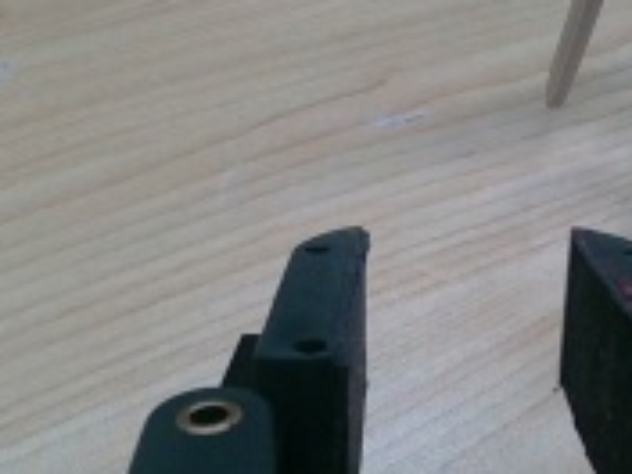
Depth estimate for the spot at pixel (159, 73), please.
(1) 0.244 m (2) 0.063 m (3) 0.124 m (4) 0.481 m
1
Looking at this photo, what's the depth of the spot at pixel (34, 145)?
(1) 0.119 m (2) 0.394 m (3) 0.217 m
3
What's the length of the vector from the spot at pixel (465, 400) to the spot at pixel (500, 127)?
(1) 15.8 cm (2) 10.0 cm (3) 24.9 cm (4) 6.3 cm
2
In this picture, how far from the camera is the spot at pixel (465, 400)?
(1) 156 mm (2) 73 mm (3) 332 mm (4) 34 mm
1
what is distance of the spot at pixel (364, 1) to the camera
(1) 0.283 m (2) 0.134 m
1
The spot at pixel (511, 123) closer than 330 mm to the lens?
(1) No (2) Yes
2
